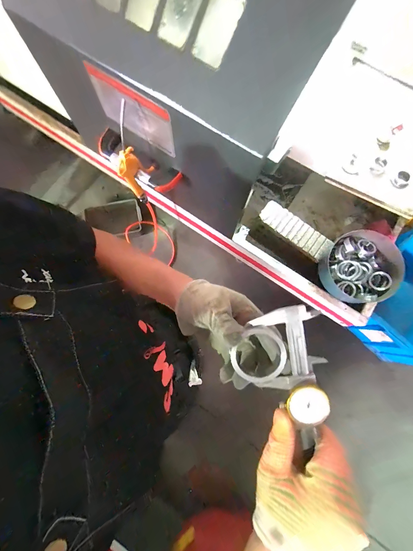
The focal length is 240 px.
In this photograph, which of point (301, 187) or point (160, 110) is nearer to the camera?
point (160, 110)

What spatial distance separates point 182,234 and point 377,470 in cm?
181.5

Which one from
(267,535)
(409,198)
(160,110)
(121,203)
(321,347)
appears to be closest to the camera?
(267,535)

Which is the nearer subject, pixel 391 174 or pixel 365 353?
pixel 391 174

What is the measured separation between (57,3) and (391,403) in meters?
2.238

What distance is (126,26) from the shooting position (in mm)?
398

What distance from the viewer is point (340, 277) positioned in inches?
27.26

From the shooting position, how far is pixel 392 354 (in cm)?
128.7

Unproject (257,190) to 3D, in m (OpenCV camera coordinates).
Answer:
(0.194, -0.330, 0.934)

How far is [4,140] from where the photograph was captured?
1.467 meters

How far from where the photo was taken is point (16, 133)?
1492 mm

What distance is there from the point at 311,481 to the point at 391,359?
1.464 meters

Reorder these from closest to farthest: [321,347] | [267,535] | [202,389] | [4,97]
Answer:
[267,535], [202,389], [4,97], [321,347]

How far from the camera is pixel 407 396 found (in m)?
1.538

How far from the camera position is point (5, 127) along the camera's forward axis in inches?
58.48

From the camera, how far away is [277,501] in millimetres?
207

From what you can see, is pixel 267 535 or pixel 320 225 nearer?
pixel 267 535

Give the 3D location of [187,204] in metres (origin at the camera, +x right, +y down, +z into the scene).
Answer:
(-0.055, -0.194, 0.657)

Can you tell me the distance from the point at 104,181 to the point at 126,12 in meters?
1.368

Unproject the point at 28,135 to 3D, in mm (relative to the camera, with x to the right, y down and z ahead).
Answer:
(-1129, -890, 1491)

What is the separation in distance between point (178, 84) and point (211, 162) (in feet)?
0.550

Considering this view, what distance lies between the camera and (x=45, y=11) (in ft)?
1.298

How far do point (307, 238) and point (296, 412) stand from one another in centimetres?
63.2
